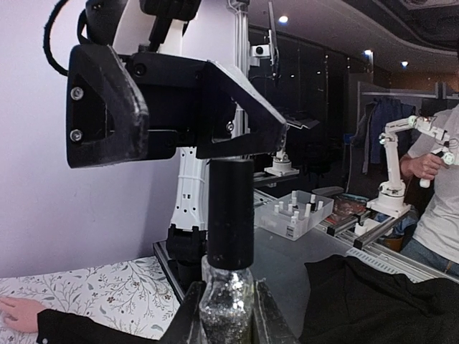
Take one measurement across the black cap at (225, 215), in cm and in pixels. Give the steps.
Physical span ~ 1.4 cm
Edges: (209, 215), (253, 215)
Span in pixels = 253 - 209 = 44 px
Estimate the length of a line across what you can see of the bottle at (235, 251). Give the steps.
Physical span ~ 1.4 cm
Edges: (208, 251), (253, 251)
Span in pixels = 253 - 208 = 45 px
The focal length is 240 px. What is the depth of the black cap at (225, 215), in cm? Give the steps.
Depth = focal length * physical span / span in pixels = 240 * 1.4 / 44 = 7.6 cm
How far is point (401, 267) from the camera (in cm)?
50.3
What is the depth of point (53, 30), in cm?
43.6
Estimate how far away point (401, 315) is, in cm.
33.1
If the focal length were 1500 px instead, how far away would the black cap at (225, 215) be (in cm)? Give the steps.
Depth = focal length * physical span / span in pixels = 1500 * 1.4 / 44 = 47.7 cm
